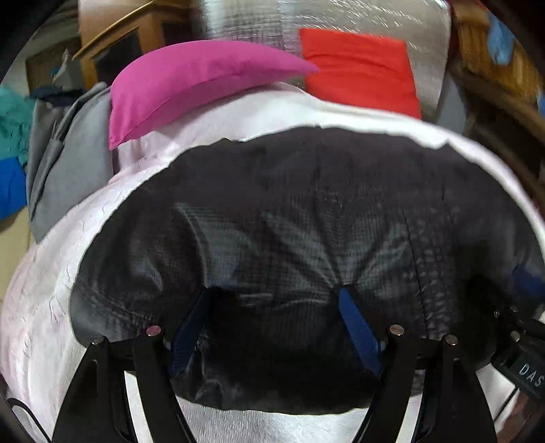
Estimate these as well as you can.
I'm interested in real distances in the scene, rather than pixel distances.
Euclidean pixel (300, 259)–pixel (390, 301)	59 mm.
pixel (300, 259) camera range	121 mm.
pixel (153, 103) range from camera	213 mm.
